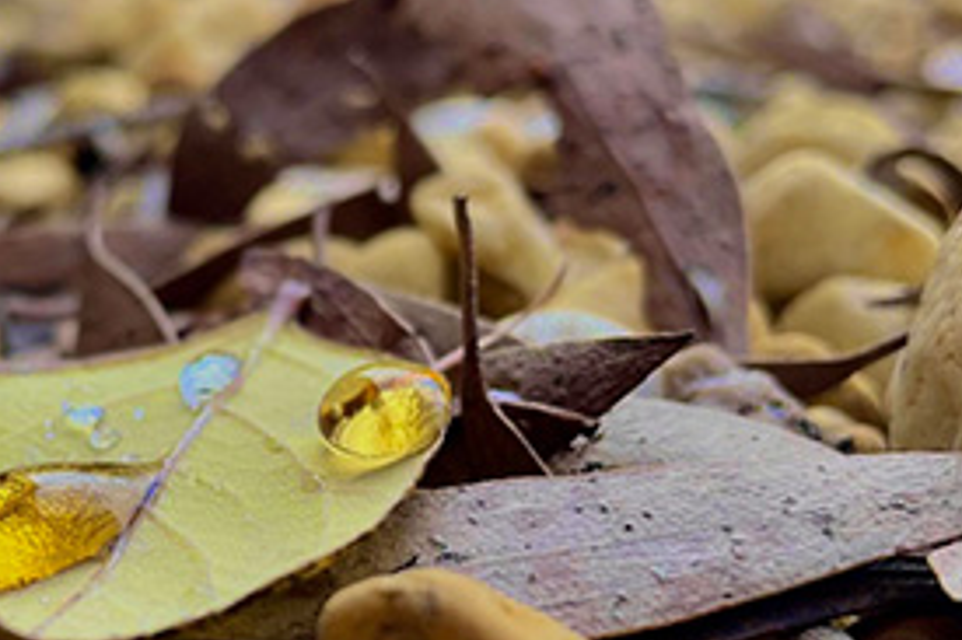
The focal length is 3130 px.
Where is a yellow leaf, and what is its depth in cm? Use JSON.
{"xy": [162, 484], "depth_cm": 18.2}
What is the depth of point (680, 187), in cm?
25.5
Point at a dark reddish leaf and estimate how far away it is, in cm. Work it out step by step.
Pixel: (501, 43)
Edge pixels: (264, 43), (725, 162)
Size in pixels = sqrt((725 - 264)^2 + (162 - 43)^2) = 476 px
Physical size ≈ 4.2 cm
Distance = focal length * physical size / size in pixels = 3130 * 4.2 / 476 = 27.6 cm
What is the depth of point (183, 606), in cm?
16.8
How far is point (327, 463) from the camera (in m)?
0.183
